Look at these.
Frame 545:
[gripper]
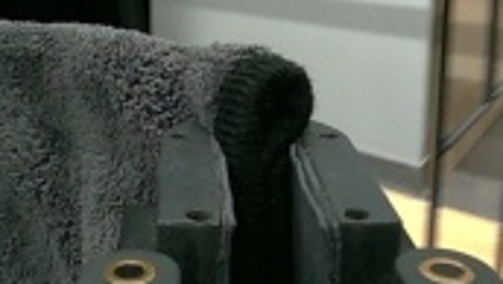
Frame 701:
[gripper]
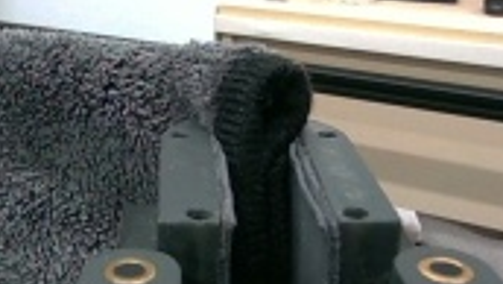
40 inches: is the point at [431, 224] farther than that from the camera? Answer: Yes
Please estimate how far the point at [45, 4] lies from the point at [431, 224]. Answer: About 51.8 inches, straight-line.
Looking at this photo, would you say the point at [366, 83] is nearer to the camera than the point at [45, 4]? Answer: Yes
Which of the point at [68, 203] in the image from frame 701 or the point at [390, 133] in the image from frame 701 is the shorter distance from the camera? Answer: The point at [68, 203] in the image from frame 701 is the nearer one.
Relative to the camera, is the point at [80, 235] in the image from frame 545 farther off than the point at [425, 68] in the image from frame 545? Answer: No
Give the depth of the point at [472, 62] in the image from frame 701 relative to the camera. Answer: The depth is 48.9 inches.
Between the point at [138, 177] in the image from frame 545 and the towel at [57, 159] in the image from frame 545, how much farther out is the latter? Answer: Approximately 1.0 inches.
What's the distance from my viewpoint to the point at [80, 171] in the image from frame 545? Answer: I'd say 5.3 inches.
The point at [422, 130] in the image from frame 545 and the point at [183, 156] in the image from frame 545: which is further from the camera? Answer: The point at [422, 130] in the image from frame 545 is more distant.
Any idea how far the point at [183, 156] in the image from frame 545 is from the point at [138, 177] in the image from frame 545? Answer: About 1.1 inches, straight-line.
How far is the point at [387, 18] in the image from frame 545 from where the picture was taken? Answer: The depth is 60.5 inches.
